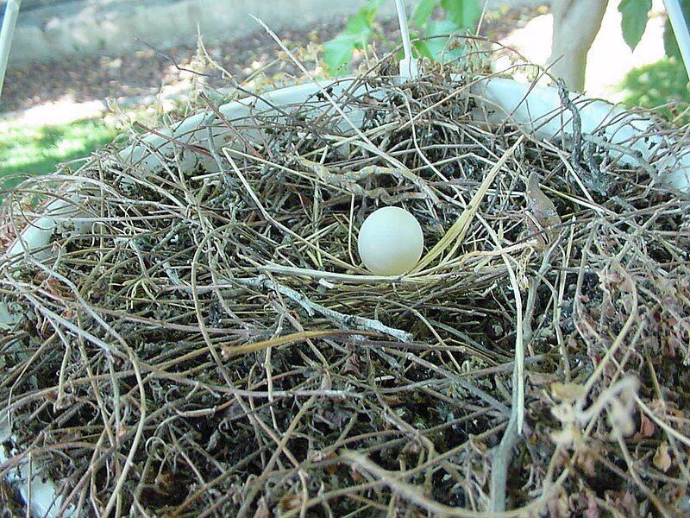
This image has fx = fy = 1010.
the surface at (20, 340) or the surface at (385, 196) in front = The surface at (20, 340).
point-to-point distance the white egg @ (390, 242)–the surface at (20, 340) = 12 cm.
dist the surface at (304, 258) to the surface at (511, 94) = 10 cm.
distance camera to the white egg = 33 cm.
the surface at (304, 258) depth from viewpoint = 35 cm.
measured depth of the surface at (511, 94) = 37 cm.
